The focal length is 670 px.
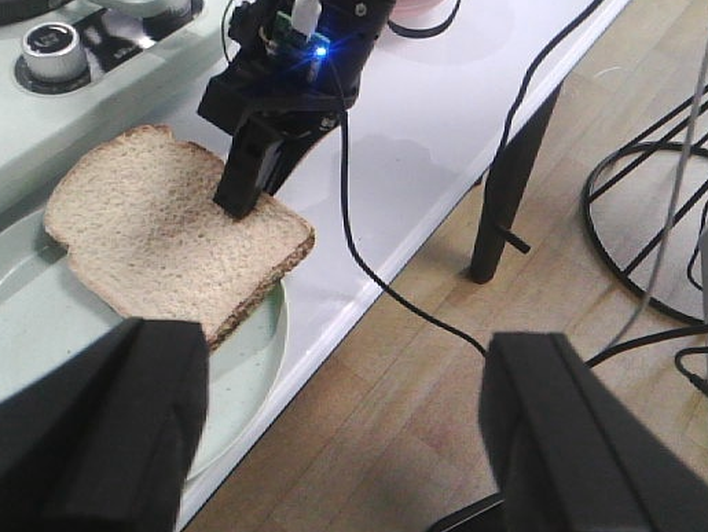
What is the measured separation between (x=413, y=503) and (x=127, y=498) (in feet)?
3.639

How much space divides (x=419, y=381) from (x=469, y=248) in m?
0.309

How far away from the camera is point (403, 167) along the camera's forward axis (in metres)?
0.462

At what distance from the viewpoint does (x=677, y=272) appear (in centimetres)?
137.9

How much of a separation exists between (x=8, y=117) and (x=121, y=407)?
13.75 inches

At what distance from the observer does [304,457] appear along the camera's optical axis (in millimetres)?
1144

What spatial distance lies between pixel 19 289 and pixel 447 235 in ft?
3.516

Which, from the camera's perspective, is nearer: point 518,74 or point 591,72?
point 518,74

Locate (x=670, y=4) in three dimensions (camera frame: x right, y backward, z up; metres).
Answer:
(0.874, -1.833, 0.722)

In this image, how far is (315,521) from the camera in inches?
43.12

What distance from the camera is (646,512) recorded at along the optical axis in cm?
7.5

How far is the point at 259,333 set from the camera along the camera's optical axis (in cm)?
38.3

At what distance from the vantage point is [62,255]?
399 mm

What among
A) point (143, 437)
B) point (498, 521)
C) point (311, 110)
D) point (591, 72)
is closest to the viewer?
point (143, 437)

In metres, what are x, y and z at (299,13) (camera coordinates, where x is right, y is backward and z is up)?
(-0.024, -0.293, 0.112)

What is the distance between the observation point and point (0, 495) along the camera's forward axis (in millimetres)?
69

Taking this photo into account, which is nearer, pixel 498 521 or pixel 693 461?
pixel 498 521

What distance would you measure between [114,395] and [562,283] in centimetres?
133.6

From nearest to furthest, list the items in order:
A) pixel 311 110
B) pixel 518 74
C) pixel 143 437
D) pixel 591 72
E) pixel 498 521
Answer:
pixel 143 437, pixel 311 110, pixel 518 74, pixel 498 521, pixel 591 72

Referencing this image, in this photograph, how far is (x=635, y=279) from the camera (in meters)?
1.353

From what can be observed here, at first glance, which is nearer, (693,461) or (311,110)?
(311,110)

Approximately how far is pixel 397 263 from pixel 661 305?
107.3cm

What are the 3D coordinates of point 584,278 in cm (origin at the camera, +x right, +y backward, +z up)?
(46.3, -136.1, -2.4)
